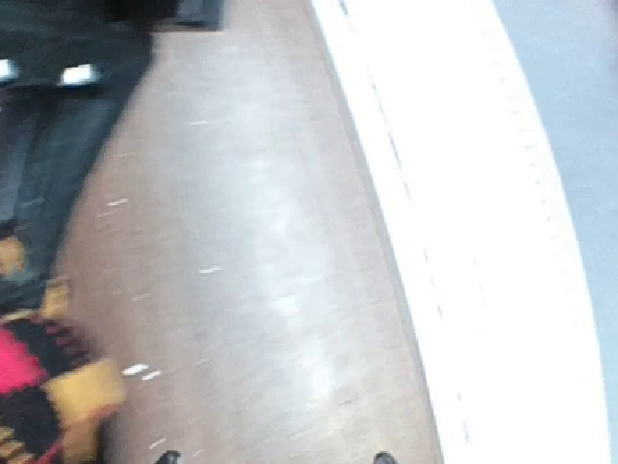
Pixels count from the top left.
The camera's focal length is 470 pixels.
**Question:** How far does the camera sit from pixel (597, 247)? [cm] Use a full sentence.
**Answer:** The estimated depth of pixel (597, 247) from the camera is 27.3 cm.

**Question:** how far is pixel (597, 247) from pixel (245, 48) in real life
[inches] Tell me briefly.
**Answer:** Straight-line distance, pixel (245, 48) to pixel (597, 247): 9.9 in.

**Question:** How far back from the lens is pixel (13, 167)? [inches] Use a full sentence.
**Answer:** The camera is separated from pixel (13, 167) by 3.3 in.

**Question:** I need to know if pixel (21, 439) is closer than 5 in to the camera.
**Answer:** yep

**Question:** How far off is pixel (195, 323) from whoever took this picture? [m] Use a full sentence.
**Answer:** From the lens, pixel (195, 323) is about 0.184 m away.

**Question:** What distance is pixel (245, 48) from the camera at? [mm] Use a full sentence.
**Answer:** Along the camera's viewing axis, pixel (245, 48) is 213 mm out.

